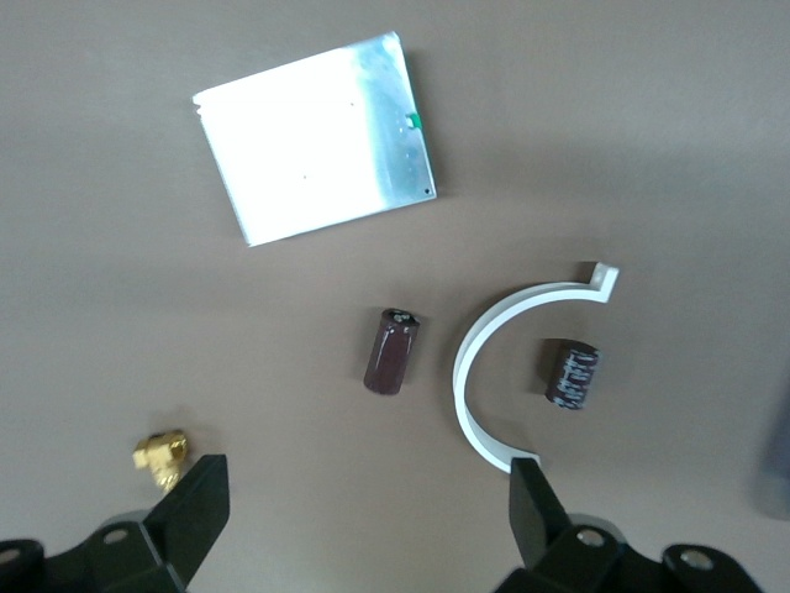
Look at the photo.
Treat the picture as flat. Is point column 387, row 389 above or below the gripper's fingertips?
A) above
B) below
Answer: A) above
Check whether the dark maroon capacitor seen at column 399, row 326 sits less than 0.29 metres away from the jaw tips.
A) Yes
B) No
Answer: A) Yes
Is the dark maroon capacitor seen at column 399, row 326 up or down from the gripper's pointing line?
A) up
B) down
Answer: A) up
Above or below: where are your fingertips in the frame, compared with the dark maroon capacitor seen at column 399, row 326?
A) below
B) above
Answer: A) below
